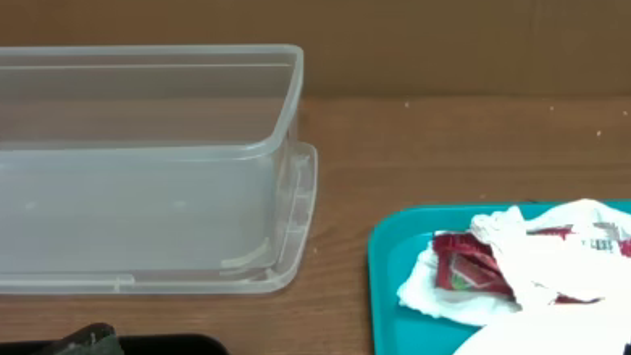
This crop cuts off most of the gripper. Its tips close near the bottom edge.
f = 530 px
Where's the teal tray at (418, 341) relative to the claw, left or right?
right
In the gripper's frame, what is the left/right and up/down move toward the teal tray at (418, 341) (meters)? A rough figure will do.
right 0.02 meters, down 0.15 meters
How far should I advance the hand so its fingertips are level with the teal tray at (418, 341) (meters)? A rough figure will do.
0.16 meters
